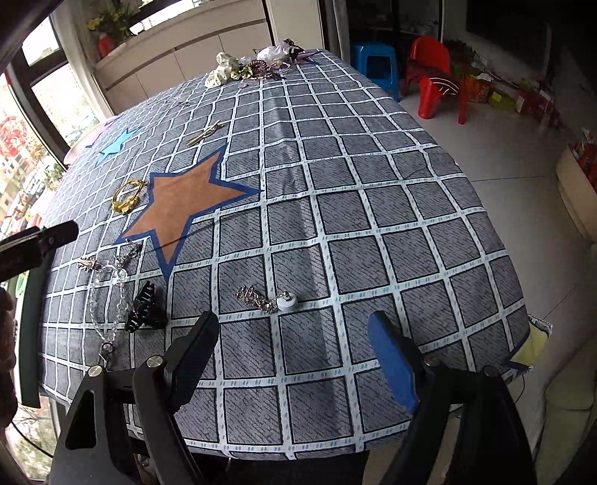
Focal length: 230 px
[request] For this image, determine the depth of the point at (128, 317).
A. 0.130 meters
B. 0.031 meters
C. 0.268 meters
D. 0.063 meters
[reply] A
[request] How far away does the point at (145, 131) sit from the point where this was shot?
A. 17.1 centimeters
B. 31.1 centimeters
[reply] B
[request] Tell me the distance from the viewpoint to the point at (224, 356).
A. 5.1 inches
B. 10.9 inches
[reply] A
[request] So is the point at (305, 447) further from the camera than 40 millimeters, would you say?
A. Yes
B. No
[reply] A
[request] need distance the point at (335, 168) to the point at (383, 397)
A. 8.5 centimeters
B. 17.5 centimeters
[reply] B
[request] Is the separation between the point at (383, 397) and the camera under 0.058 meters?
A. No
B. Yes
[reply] A
